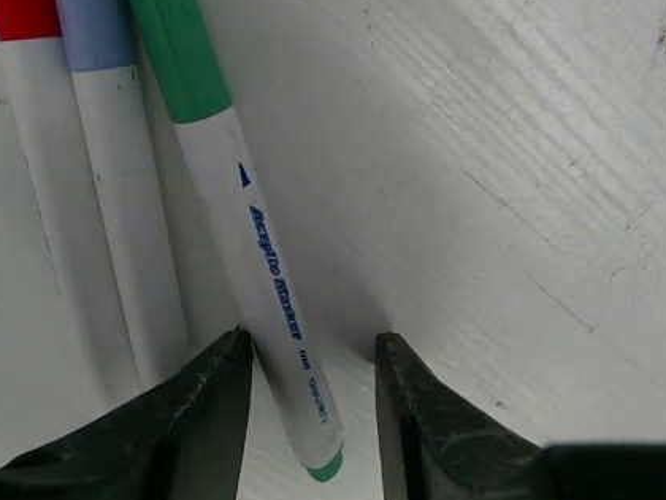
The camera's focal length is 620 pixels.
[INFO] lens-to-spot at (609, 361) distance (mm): 151
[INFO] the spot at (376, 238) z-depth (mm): 140
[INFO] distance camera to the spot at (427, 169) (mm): 134
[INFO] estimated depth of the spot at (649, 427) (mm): 158
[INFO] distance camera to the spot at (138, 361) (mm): 140
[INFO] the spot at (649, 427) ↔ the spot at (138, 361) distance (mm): 129
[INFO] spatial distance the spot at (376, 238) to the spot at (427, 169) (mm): 19
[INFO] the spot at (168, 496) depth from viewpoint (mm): 74
